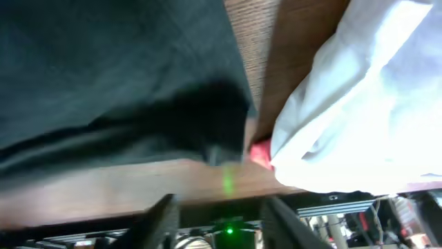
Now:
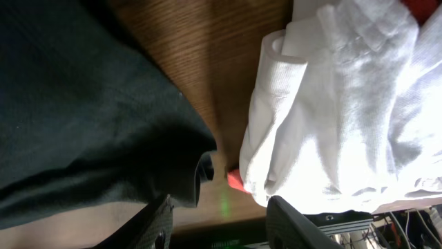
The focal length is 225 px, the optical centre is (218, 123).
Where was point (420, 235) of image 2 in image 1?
[387, 221]
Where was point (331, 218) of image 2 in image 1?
[335, 198]
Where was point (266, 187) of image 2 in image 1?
[302, 159]
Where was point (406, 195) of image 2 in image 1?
[416, 176]
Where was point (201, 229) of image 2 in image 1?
[204, 205]
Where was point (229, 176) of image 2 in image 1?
[254, 148]
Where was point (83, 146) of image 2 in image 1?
[112, 102]
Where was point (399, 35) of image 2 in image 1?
out of view
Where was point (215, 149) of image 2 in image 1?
[253, 115]
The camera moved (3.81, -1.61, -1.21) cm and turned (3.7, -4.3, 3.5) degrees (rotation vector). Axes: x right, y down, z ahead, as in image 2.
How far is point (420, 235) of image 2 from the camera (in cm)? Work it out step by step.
Match in image 1: (387, 221)
Lens distortion: small
Without the rotation = (387, 221) rotated by (-3.7, 4.3, -3.5) degrees = (428, 234)
Parallax in x = 428 - 420 = 8 px, too small to triangulate
Estimated depth ≈ 132.6 cm
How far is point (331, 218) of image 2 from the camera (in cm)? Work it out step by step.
Match in image 1: (335, 198)
Lens distortion: small
Without the rotation = (335, 198) rotated by (-3.7, 4.3, -3.5) degrees = (366, 210)
Parallax in x = 366 - 331 = 35 px
Pixels from centre = 366 - 218 = 148 px
Depth = (focal length × move right - pixels from centre × move ahead) / parallax = (225 × 3.81 - 148 × (-1.21)) / 35 = (857.25 - (-179.08)) / 35 = 1036.33 / 35 = 29.6 cm
